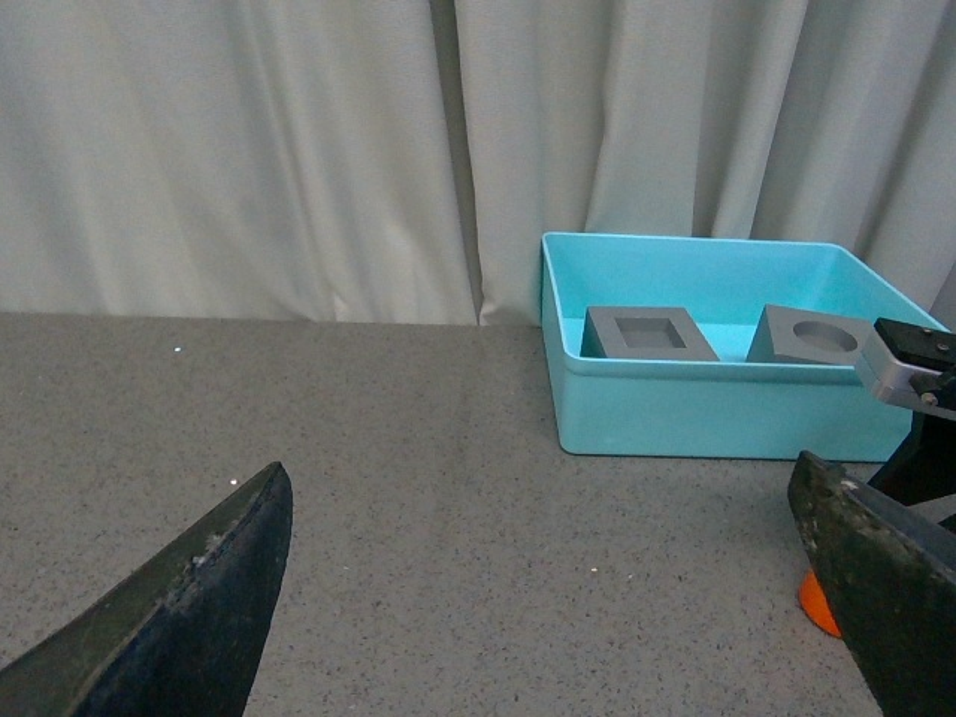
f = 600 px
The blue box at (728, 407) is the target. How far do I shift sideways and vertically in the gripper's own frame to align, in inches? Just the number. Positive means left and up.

(-7.1, -7.2)

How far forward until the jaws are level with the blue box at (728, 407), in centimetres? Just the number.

29.5

